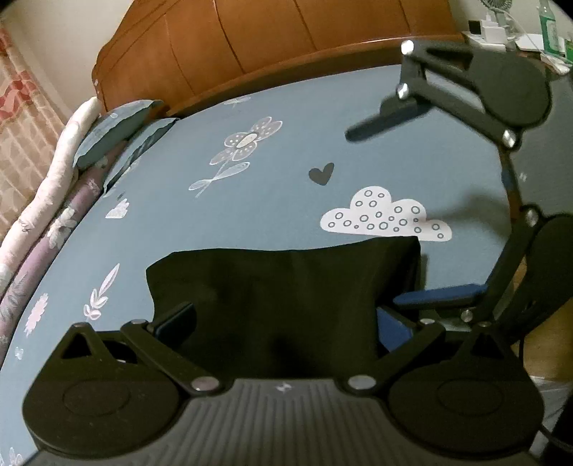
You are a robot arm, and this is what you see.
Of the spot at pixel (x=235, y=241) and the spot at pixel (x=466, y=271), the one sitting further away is the spot at pixel (x=235, y=241).
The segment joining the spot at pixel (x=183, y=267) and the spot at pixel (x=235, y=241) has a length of 7 cm.
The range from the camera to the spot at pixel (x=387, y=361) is 7 cm.
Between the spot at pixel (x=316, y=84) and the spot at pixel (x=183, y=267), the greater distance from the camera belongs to the spot at pixel (x=316, y=84).
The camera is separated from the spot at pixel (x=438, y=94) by 10 cm.
